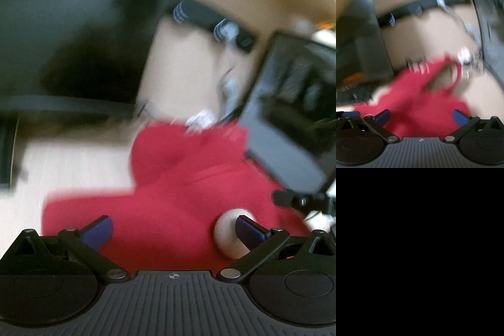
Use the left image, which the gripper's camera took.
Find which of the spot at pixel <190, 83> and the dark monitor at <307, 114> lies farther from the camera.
Probably the spot at pixel <190, 83>.

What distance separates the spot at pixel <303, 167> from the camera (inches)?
15.0 inches from the camera.

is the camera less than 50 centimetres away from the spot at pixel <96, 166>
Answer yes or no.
Yes.

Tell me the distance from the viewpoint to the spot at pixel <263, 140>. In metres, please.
0.497 metres or so.

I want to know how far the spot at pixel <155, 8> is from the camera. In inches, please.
The camera is 7.9 inches from the spot at pixel <155, 8>.

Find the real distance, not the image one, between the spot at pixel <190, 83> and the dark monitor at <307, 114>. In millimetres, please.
About 334 millimetres apart.

